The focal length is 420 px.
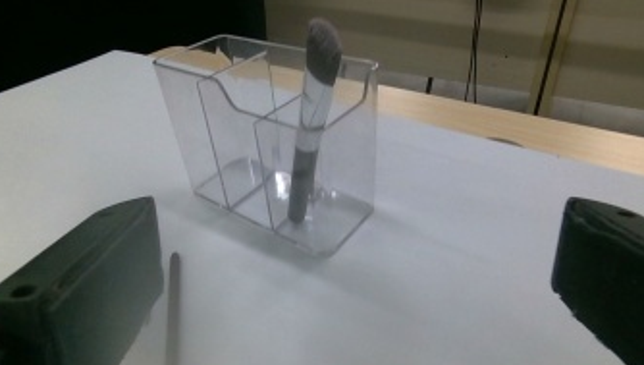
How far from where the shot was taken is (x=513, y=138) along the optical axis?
0.388 metres

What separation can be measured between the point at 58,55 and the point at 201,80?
0.833 meters

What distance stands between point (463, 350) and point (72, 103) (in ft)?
1.532

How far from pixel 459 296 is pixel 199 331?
137 mm

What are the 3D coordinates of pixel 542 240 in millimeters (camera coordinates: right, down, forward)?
(132, 35, 249)

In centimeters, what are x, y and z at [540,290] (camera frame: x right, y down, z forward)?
(11.6, 5.7, 22.0)

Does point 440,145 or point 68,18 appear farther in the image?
point 68,18

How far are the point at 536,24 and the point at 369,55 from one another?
0.567 m

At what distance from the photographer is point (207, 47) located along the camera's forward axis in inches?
11.18

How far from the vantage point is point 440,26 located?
54.39 inches

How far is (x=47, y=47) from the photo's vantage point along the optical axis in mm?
850

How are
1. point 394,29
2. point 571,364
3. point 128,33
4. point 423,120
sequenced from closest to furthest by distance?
point 571,364 → point 423,120 → point 128,33 → point 394,29

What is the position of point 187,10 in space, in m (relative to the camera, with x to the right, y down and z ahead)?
(-0.358, -0.459, 1.114)

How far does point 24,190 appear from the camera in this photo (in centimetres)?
32.9

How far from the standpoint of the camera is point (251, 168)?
246 millimetres

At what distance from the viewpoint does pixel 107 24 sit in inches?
37.12

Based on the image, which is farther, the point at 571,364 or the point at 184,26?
the point at 184,26

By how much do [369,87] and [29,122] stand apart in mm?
389

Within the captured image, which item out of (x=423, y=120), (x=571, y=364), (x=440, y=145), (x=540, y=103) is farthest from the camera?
(x=540, y=103)

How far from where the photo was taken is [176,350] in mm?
206

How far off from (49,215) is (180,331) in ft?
0.527

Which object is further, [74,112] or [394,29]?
[394,29]

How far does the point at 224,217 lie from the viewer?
11.31 inches
